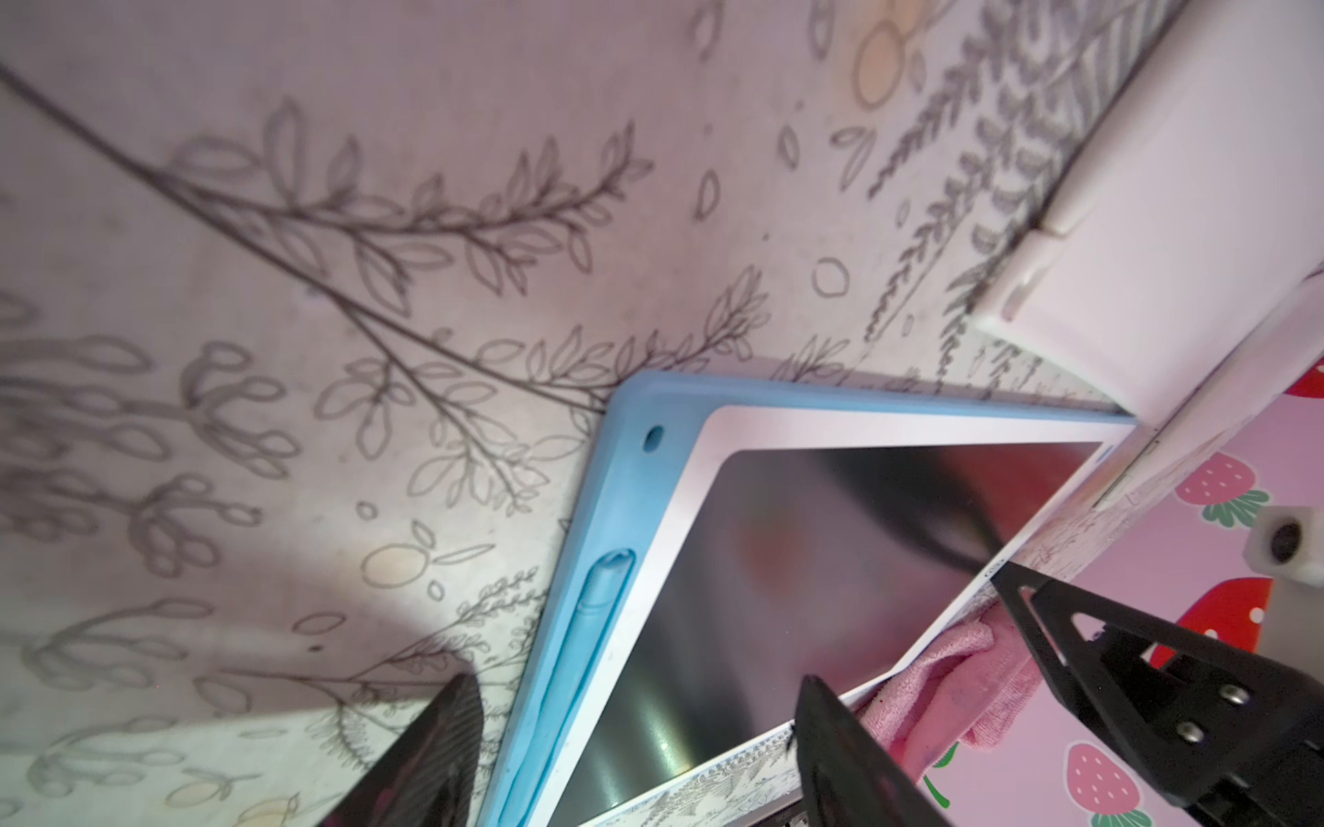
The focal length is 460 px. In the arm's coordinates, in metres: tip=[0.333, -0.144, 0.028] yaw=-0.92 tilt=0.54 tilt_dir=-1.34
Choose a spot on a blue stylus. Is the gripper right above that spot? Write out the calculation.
Blue stylus: pixel (594, 629)
Going straight down, the gripper lands at: (622, 636)
Error right in the picture ≈ -0.006 m
Error up in the picture ≈ 0.006 m
Picture right, in the arm's axes = (cos(yaw), sin(yaw)) = (cos(-0.92), sin(-0.92)) = (0.606, -0.796)
Picture up, in the arm's axes = (-sin(yaw), cos(yaw)) = (0.796, 0.606)
Move = error right * picture right + error up * picture up = -0.006 * (0.606, -0.796) + 0.006 * (0.796, 0.606) = (0.001, 0.008) m
Goal = tip + move = (0.333, -0.144) + (0.001, 0.008) = (0.334, -0.136) m
Distance to move = sqrt(0.001^2 + 0.008^2) = 0.008 m
Lined up (within 0.02 m)? 0.008 < 0.02, so yes
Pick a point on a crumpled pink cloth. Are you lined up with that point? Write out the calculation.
Crumpled pink cloth: pixel (954, 675)
Going straight down, the gripper lands at: (622, 636)
Error right in the picture ≈ 0.259 m
Error up in the picture ≈ -0.256 m
Picture right, in the arm's axes = (cos(yaw), sin(yaw)) = (cos(-0.92), sin(-0.92)) = (0.606, -0.796)
Picture up, in the arm's axes = (-sin(yaw), cos(yaw)) = (0.796, 0.606)
Move = error right * picture right + error up * picture up = 0.259 * (0.606, -0.796) + (-0.256) * (0.796, 0.606) = (-0.047, -0.361) m
Goal = tip + move = (0.333, -0.144) + (-0.047, -0.361) = (0.286, -0.505) m
Distance to move = sqrt((-0.047)^2 + (-0.361)^2) = 0.364 m
Lined up (within 0.02 m)? 0.364 >= 0.02, so no
